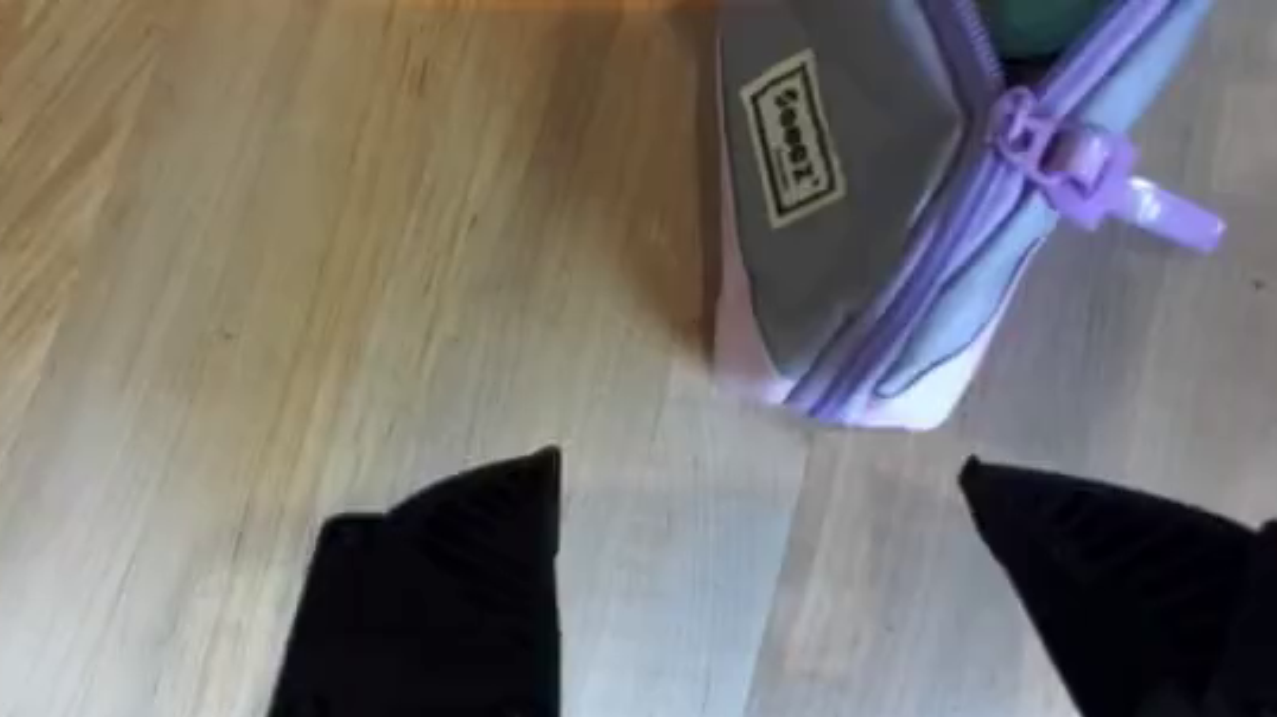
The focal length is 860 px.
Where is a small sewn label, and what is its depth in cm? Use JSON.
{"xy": [779, 96], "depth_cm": 22.5}
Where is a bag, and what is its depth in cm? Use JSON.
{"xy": [912, 150], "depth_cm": 19.3}
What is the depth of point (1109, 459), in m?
0.260
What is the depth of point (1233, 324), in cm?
26.6
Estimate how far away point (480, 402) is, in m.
0.263
